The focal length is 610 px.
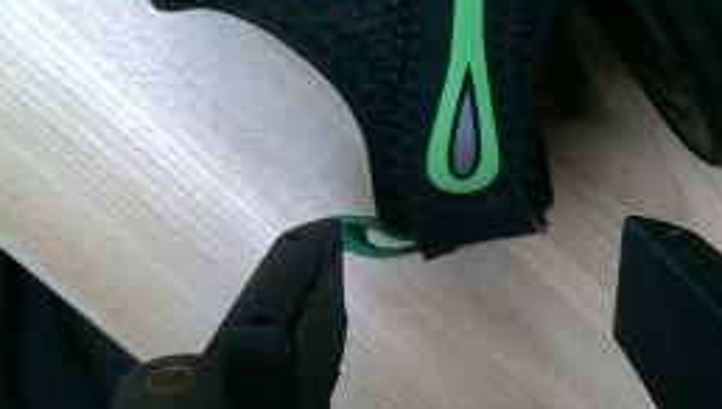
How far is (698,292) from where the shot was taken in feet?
0.24

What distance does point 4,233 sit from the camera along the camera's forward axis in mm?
157

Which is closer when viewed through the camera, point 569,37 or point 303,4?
point 303,4

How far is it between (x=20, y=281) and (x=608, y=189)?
224 millimetres

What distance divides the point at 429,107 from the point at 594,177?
71 millimetres

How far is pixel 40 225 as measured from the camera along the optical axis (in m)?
0.16

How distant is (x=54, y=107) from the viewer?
0.15 meters

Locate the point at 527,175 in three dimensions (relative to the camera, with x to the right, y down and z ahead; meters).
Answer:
(0.024, -0.004, 0.087)

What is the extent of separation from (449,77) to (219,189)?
8.3 cm

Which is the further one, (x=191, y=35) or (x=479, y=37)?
(x=191, y=35)

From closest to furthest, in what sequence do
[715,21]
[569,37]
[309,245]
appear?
[715,21]
[309,245]
[569,37]

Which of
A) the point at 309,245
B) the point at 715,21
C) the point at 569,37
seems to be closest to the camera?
the point at 715,21

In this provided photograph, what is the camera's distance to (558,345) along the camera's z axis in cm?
14.5

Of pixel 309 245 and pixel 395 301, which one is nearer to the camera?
pixel 309 245

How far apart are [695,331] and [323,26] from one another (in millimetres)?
62

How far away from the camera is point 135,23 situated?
145 mm

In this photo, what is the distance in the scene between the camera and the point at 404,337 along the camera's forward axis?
0.15 m

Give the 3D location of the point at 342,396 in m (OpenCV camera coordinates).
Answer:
(-0.004, 0.049, 0.154)

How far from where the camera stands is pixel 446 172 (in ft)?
0.28

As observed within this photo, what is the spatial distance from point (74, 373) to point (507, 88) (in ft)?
0.73

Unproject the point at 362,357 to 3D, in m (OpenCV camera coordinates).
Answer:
(0.001, 0.038, 0.152)

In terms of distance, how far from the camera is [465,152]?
0.277 feet
